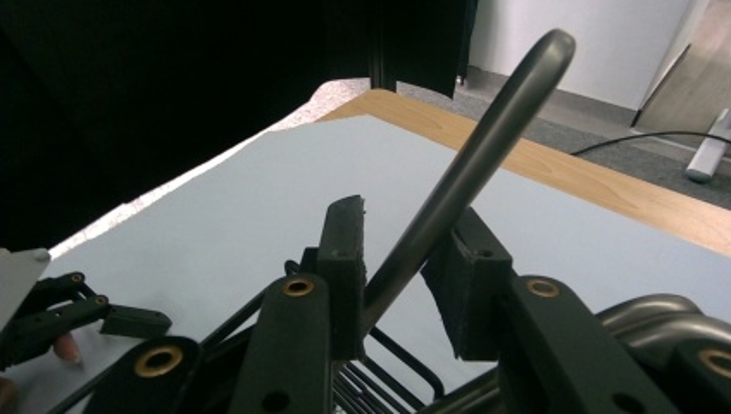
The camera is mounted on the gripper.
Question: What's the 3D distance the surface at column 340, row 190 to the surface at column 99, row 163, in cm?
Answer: ~95.0 cm

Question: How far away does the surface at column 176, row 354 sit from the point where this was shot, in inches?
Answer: 2.3 in from the camera.

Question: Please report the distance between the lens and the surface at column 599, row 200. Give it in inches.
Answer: About 14.5 in from the camera.

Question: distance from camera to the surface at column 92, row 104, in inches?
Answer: It's about 37.2 in away.

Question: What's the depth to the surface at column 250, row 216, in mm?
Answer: The depth is 362 mm.

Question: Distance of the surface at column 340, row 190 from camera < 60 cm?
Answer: yep

